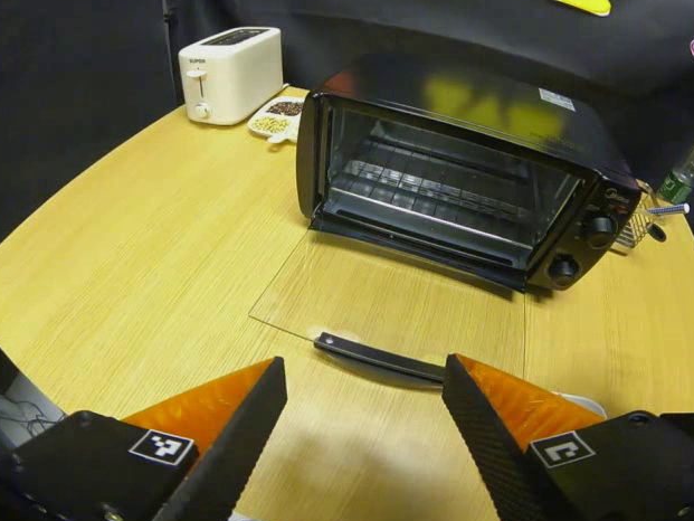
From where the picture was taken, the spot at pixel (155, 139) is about 21.5 inches away.
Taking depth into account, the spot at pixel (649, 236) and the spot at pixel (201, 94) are 33.1 inches apart.
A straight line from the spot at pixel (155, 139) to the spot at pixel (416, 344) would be 22.5 inches long.
